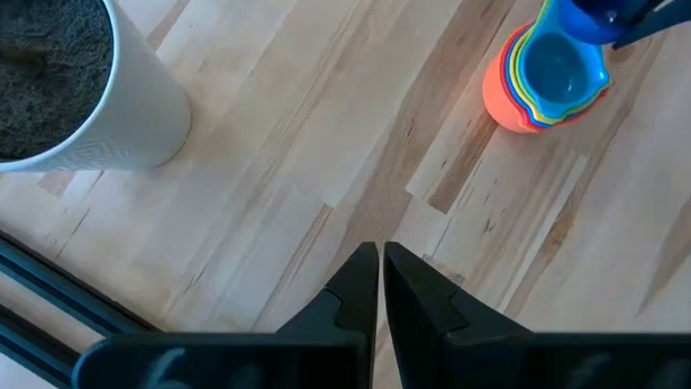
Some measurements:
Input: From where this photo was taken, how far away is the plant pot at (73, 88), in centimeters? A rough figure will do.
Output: 22 centimeters
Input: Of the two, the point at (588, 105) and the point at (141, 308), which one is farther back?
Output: the point at (141, 308)
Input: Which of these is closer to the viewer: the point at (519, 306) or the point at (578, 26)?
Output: the point at (578, 26)
